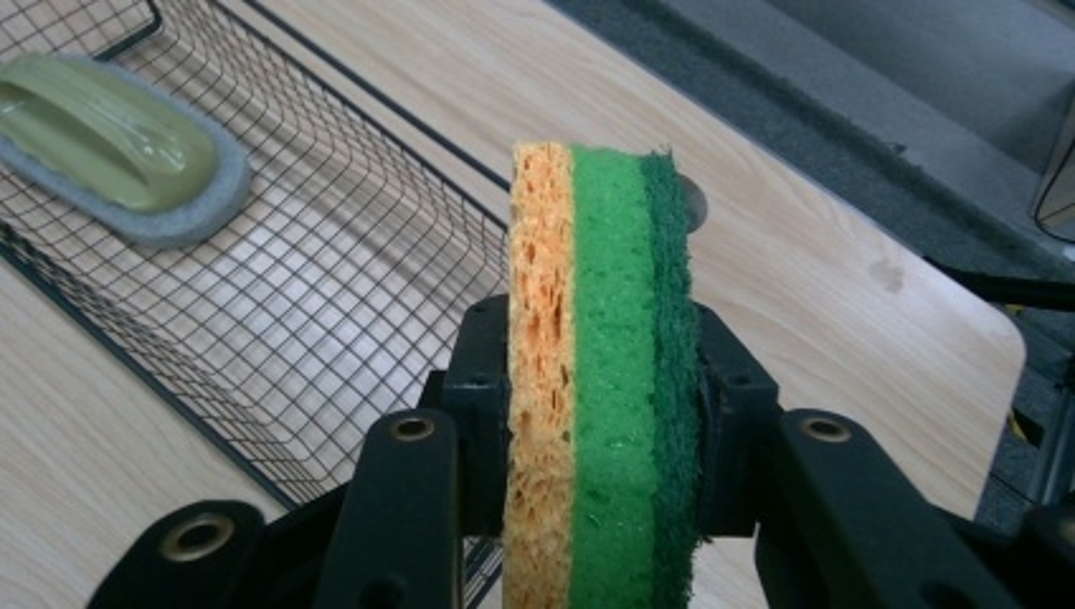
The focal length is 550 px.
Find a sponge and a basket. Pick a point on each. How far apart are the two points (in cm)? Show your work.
Sponge: pixel (602, 338), depth ≈ 7.4 cm
Basket: pixel (282, 323), depth ≈ 29.7 cm
Gap across the image ≈ 14.6 cm
Depth gap = 29.7 - 7.4 = 22.3 cm
Total distance = √(gap across the image² + depth gap²) = √(14.6² + 22.3²) = 26.7 cm
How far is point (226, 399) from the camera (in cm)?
27.9
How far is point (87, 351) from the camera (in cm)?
27.9
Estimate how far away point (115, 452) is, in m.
0.264
